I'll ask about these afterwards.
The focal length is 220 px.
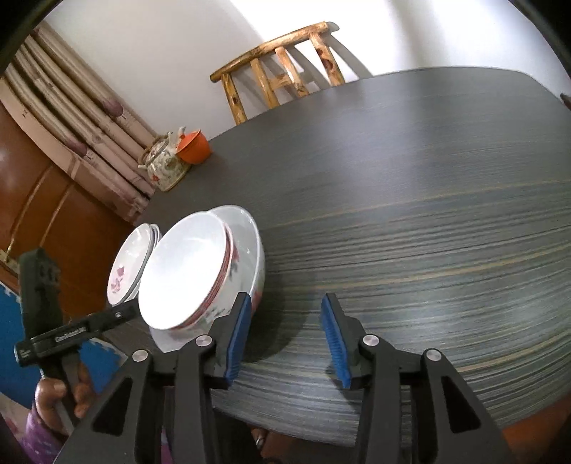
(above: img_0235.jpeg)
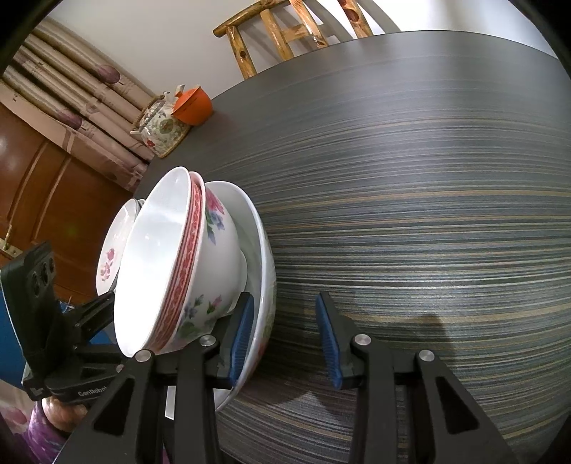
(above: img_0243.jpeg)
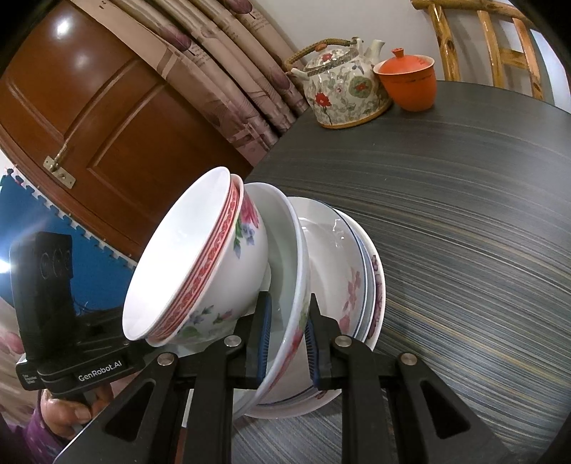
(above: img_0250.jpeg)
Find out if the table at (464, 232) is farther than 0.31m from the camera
No.
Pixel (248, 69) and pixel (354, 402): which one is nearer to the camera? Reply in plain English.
Pixel (354, 402) is closest.
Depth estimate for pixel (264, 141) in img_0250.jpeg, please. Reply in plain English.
Maybe 0.69m.
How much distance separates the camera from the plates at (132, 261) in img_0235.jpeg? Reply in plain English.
About 0.37m.
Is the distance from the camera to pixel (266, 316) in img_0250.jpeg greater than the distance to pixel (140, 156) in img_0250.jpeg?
No.
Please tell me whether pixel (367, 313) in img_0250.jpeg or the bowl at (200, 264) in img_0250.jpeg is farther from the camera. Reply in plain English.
Pixel (367, 313) in img_0250.jpeg is more distant.
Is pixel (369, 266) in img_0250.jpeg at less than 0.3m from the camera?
Yes.
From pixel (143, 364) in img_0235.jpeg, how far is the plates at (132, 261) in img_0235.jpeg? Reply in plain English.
Estimated: 0.41m.
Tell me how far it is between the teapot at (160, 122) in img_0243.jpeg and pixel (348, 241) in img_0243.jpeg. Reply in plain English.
Close to 0.47m.
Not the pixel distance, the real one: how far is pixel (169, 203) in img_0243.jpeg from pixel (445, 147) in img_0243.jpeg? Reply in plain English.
Roughly 0.21m.
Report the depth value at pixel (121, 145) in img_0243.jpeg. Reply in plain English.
That's 0.64m.
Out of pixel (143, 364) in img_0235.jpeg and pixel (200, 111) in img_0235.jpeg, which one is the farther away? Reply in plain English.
Pixel (200, 111) in img_0235.jpeg.
